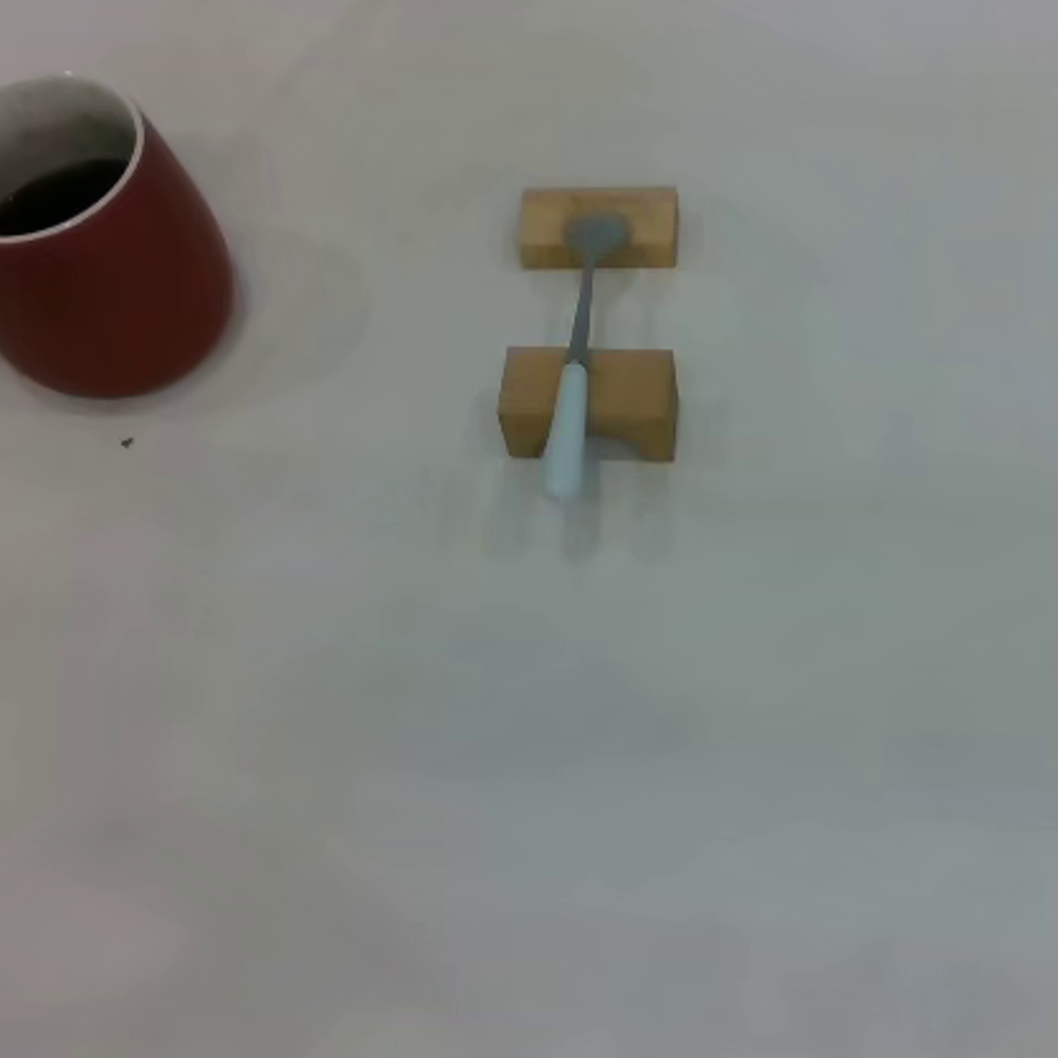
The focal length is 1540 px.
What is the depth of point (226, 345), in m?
0.592
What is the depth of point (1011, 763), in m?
0.494
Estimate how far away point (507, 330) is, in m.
0.589
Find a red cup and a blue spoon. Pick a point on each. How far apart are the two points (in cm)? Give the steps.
Red cup: at (84, 244), depth: about 52.0 cm
Blue spoon: at (575, 373), depth: about 53.2 cm
Gap in the image plane: about 16.8 cm
Depth gap = 53.2 - 52.0 = 1.2 cm
Total distance = sqrt(gap in the image plane^2 + depth gap^2) = sqrt(16.8^2 + 1.2^2) = 16.8 cm
